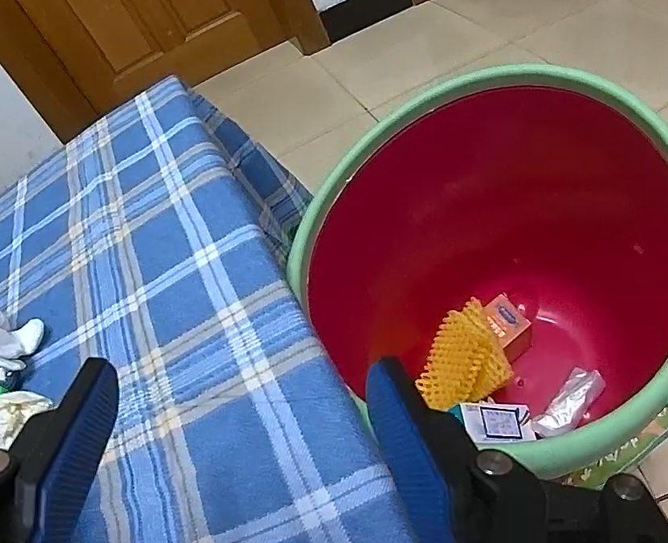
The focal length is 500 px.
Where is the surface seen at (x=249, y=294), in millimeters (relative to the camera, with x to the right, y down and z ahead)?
(-41, 11, 239)

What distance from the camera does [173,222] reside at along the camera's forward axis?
0.293 meters

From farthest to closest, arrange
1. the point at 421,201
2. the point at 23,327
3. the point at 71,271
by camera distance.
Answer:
the point at 421,201, the point at 71,271, the point at 23,327

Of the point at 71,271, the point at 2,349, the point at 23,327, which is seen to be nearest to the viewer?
the point at 2,349

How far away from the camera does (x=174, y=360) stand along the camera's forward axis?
228 mm

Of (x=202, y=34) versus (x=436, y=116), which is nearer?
(x=436, y=116)

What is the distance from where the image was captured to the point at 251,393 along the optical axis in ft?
0.672

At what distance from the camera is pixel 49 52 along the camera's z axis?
1.397m

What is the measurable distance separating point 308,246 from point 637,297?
0.255 m

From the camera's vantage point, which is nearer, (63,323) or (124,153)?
(63,323)

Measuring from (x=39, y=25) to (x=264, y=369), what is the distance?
1.760 metres

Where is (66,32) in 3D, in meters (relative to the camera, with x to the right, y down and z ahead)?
(-0.924, -0.856, 1.414)

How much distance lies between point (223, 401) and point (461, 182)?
9.69 inches

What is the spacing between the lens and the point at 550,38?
123.4 centimetres

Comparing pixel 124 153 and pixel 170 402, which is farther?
pixel 124 153

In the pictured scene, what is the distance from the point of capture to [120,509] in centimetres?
18.5

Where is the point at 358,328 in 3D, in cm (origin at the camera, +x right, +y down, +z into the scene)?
(1.9, 4.2, 36.2)

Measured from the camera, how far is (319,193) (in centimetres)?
31.2

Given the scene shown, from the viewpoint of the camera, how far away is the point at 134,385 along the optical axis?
226 millimetres

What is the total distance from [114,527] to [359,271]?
23.2 centimetres

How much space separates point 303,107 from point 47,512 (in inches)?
56.60

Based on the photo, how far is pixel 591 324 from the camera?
41.7 cm

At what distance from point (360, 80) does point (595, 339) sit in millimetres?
1171
